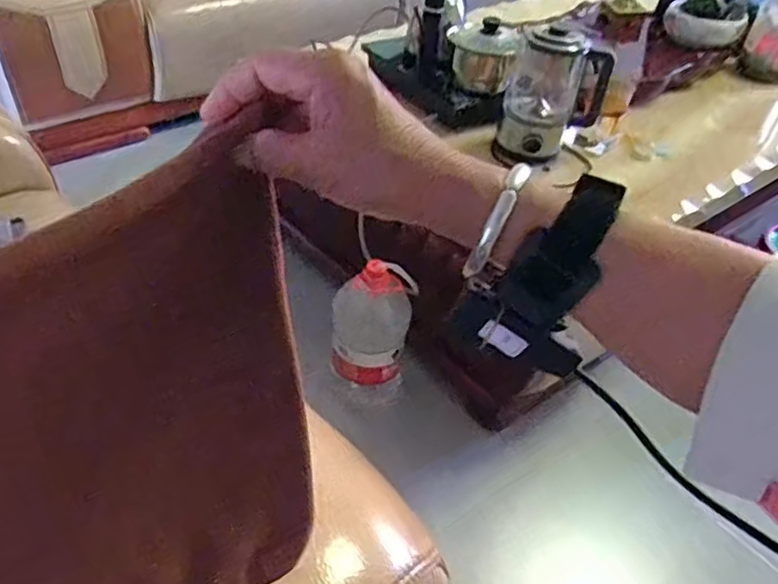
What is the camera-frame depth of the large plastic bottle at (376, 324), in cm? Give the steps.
Edges: (373, 258), (369, 407)
Real size across the line of sight ≈ 31.9 cm
Size in the image = √((373 − 369)² + (407 − 258)²) = 149 px
Focal length ≈ 640 px
Depth = focal length × real size / size in the image = 640 × 31.9 / 149 = 137.0 cm
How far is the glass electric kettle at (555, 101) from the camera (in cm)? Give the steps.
Edges: (569, 29), (530, 164)
Real size across the line of sight ≈ 29.1 cm
Size in the image = √((569 − 530)² + (164 − 29)²) = 141 px
Depth = focal length × real size / size in the image = 640 × 29.1 / 141 = 132.1 cm
